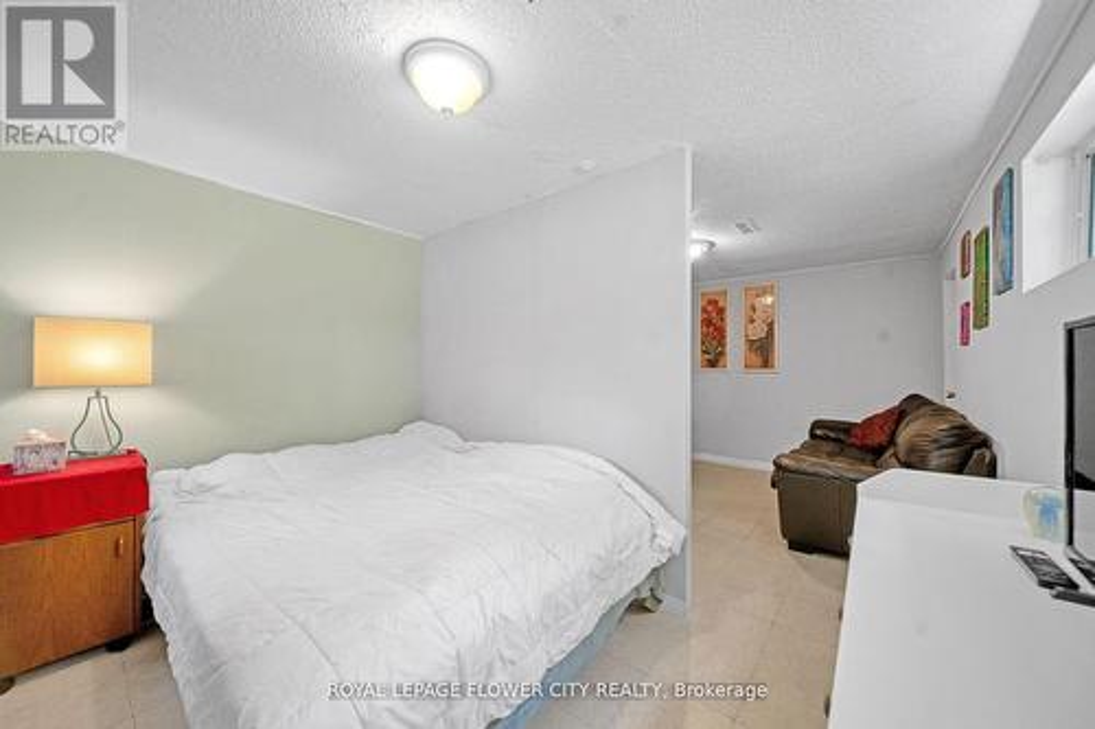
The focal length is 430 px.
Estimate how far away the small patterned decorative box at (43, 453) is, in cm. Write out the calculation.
Endpoints: (12, 453), (68, 453)
Physical size ≈ 24.4 cm
Apparent size = 68 − 12 = 56 px
Depth = focal length × physical size / apparent size = 430 × 24.4 / 56 = 187.4 cm
